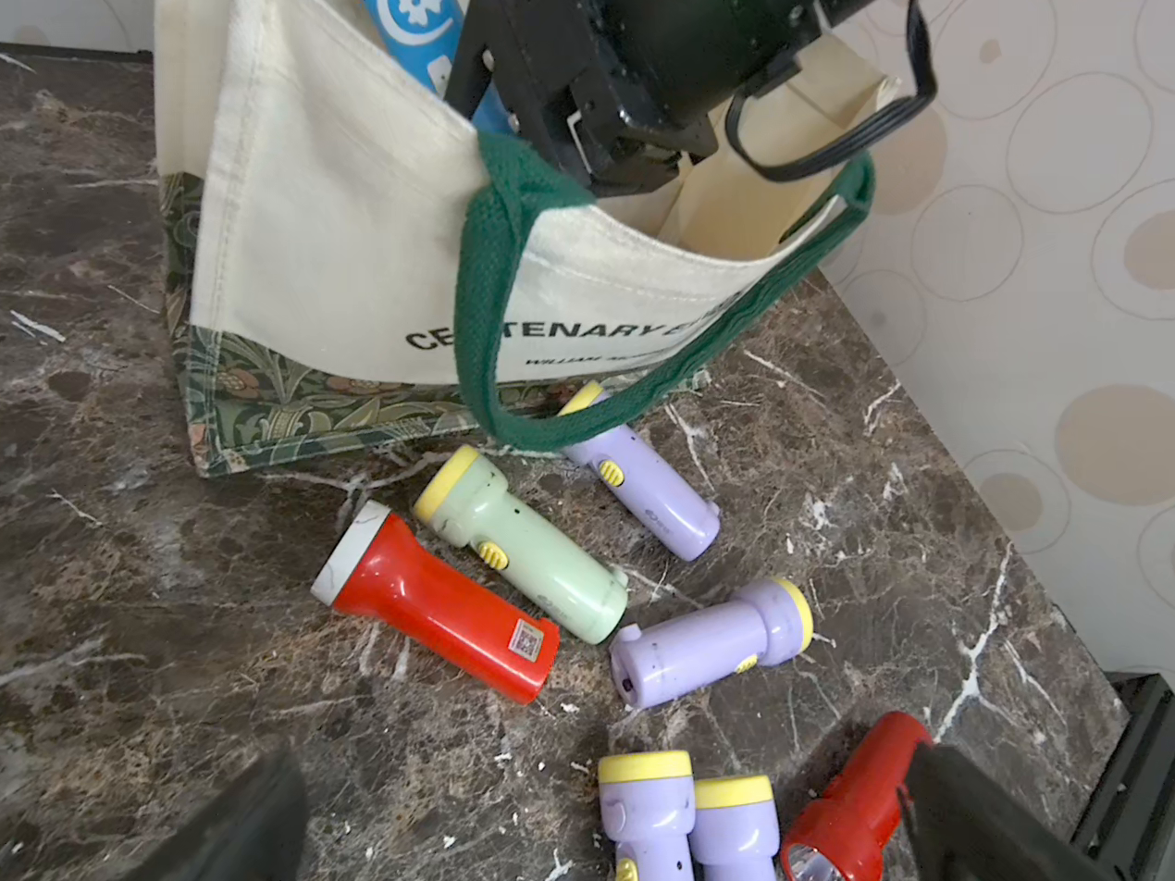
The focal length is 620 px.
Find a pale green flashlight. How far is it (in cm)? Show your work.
Position in the image: (468, 508)
Opposite edges: (436, 476), (619, 618)
Span in the image = √((619 - 436)² + (618 - 476)²) = 232 px
Actual span ≈ 11.8 cm
Depth = focal length · actual span / span in the image = 620 · 11.8 / 232 = 31.5 cm
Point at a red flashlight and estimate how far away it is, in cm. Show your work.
Position in the image: (382, 577)
Opposite edges: (338, 543), (547, 676)
Span in the image = √((547 - 338)² + (676 - 543)²) = 248 px
Actual span ≈ 11.4 cm
Depth = focal length · actual span / span in the image = 620 · 11.4 / 248 = 28.5 cm
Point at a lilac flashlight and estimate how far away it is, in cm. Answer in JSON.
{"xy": [715, 643], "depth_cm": 34.2}
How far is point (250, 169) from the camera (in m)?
0.192
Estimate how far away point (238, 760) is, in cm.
25.9
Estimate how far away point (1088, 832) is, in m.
0.441
